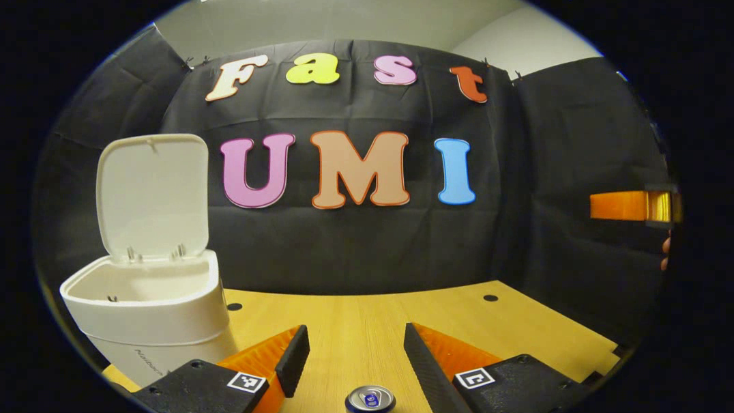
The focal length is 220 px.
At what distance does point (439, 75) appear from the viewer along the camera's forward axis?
2.496ft

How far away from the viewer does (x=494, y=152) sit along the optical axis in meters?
0.776

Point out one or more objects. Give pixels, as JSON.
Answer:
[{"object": "bin", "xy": [149, 316]}]

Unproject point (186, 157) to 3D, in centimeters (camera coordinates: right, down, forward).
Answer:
(-24.8, -8.6, 21.7)

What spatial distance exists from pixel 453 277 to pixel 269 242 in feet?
2.392

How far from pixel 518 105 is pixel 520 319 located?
1048 millimetres

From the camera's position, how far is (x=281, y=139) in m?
0.707

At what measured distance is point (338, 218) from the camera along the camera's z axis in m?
0.735

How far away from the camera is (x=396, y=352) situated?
0.331 meters

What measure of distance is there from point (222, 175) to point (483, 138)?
1.063 metres

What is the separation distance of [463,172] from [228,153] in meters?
0.908

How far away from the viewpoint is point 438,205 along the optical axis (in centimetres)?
76.3

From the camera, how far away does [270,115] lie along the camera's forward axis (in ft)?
2.335

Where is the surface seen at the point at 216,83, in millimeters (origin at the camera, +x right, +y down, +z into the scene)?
(-691, -691, 677)

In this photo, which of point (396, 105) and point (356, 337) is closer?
point (356, 337)

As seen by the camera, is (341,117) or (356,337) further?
(341,117)

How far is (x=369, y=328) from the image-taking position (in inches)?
16.81
